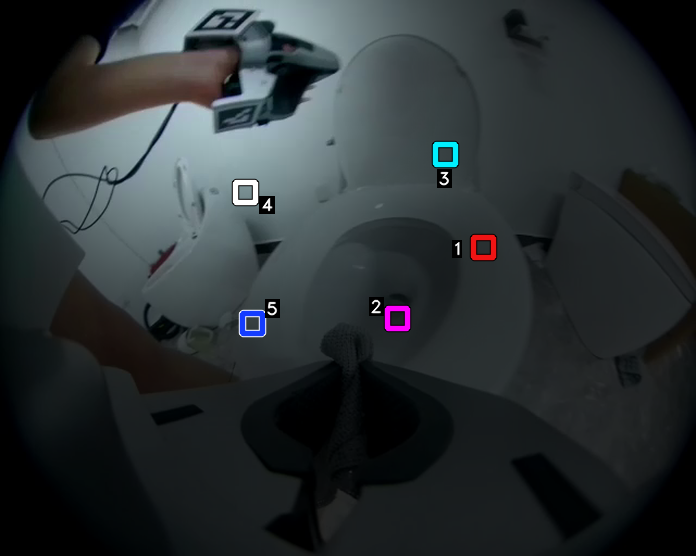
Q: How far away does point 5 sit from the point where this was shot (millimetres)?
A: 180
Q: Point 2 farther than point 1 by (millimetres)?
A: 230
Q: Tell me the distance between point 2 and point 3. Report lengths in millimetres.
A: 439
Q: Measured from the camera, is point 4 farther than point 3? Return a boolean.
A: True
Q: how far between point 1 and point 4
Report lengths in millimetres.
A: 1240
